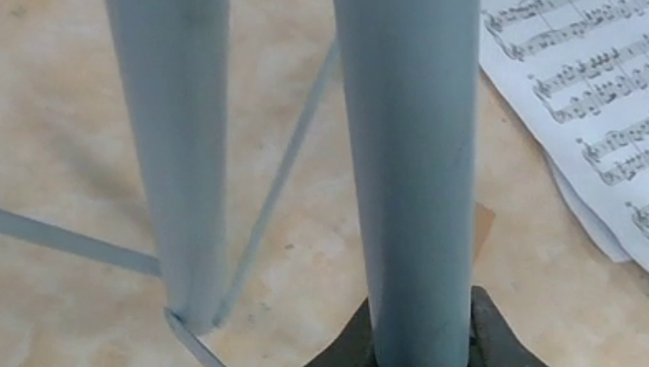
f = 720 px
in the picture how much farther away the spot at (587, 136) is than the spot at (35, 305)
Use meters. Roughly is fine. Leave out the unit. 0.07
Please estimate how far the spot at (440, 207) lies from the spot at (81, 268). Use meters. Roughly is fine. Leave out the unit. 0.24
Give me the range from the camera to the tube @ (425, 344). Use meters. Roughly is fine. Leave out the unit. 0.09
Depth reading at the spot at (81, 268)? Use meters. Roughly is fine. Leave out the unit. 0.29
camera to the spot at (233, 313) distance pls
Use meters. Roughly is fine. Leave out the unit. 0.29
